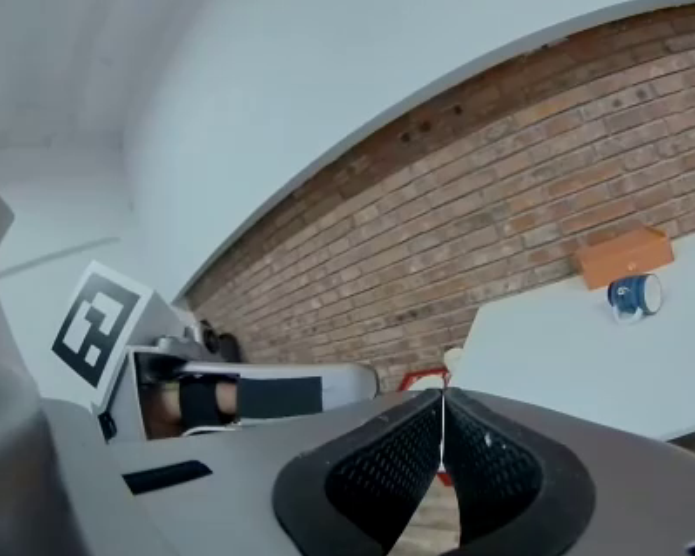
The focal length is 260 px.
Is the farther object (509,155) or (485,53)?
(509,155)

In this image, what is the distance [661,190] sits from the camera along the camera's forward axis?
1.183 ft

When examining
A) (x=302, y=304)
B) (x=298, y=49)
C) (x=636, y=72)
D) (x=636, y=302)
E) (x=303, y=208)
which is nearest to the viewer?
(x=636, y=302)

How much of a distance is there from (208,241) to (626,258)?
178.0 cm

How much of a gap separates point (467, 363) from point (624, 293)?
0.368 meters

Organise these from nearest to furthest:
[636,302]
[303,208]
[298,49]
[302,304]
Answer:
[636,302] < [298,49] < [303,208] < [302,304]

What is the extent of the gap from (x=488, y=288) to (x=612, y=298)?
439mm

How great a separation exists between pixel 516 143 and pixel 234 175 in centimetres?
112.5

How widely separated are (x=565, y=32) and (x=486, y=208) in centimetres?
56.6

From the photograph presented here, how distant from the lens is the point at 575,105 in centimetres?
45.4

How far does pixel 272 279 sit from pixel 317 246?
0.404 meters

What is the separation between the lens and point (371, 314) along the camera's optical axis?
3.628 feet

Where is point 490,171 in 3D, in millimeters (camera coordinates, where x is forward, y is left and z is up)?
(666, -408, 323)

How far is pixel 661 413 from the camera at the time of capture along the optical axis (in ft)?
0.487

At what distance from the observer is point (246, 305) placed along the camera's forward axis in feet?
5.583

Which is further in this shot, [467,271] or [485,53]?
[467,271]

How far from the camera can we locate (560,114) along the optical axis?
0.490 metres

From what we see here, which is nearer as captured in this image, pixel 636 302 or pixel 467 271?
pixel 636 302

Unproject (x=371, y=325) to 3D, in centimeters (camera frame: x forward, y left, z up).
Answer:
(112.6, -9.8, -20.0)

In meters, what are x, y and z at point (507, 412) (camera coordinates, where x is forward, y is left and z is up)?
(0.075, -0.053, -0.049)

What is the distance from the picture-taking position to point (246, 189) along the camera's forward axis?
1.130 m

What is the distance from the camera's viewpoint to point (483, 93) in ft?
1.986

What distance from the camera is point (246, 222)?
1225mm
